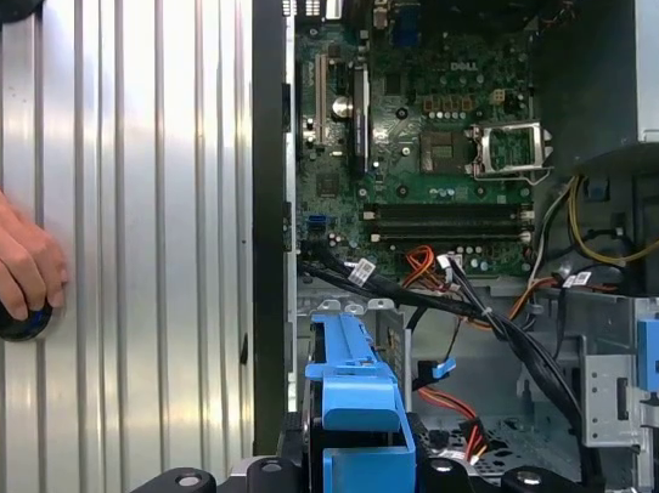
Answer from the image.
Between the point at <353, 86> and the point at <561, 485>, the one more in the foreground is the point at <561, 485>.
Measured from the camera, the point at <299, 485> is 10.3 cm away.
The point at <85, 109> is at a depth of 46.7 cm.
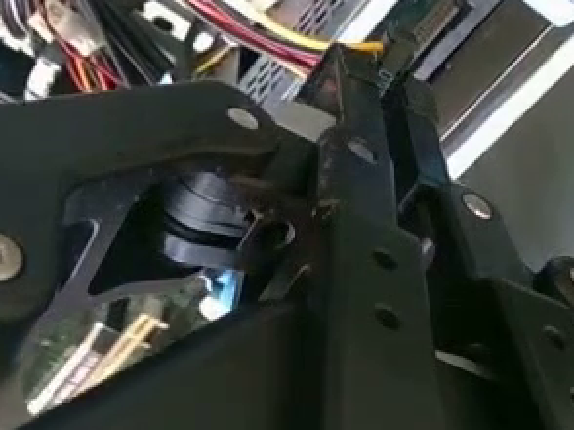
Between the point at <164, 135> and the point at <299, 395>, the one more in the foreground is the point at <299, 395>.
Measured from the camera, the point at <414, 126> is 14.1 cm away.
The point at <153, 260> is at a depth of 10.8 cm.
